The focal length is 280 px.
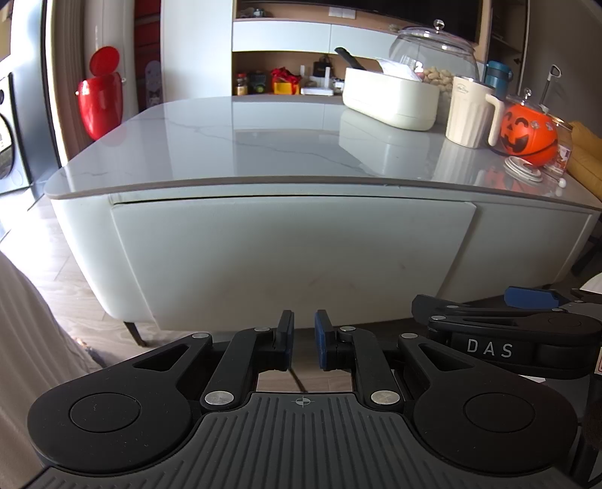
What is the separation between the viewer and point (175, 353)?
81 mm

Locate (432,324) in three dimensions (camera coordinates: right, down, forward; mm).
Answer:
(59, 34, 115)

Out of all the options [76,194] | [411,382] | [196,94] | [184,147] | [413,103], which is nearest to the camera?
[411,382]

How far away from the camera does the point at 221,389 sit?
0.063m

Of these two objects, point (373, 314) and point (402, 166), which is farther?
point (373, 314)

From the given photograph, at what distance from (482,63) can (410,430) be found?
2.249m

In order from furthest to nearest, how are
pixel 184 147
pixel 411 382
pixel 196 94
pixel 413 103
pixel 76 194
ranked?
pixel 196 94 > pixel 413 103 > pixel 184 147 > pixel 76 194 > pixel 411 382

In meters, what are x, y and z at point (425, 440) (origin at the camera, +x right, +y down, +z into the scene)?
(0.025, 0.039, 0.044)

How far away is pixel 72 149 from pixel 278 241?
1.590 metres

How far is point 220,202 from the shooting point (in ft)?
0.891

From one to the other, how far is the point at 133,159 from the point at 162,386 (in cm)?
34.2

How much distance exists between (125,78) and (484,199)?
1791 millimetres

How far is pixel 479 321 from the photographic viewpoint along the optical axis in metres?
0.110

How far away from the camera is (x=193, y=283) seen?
13.06 inches

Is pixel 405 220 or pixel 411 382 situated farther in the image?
pixel 405 220

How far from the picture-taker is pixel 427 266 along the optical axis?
0.364 meters

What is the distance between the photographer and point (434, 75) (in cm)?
50.0

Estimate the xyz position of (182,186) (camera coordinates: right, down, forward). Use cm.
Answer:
(-12.0, -6.4, 26.3)

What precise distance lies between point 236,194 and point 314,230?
0.299 ft

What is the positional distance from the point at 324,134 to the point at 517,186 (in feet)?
1.028

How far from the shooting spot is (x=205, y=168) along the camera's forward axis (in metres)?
0.281

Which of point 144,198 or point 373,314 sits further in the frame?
point 373,314

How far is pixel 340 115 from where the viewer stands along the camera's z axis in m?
0.522
